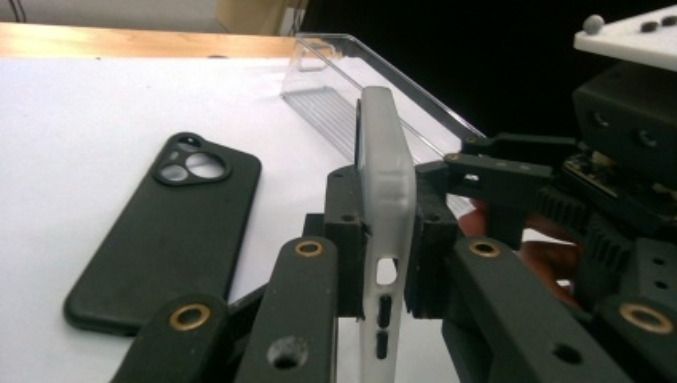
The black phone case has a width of eight centimetres.
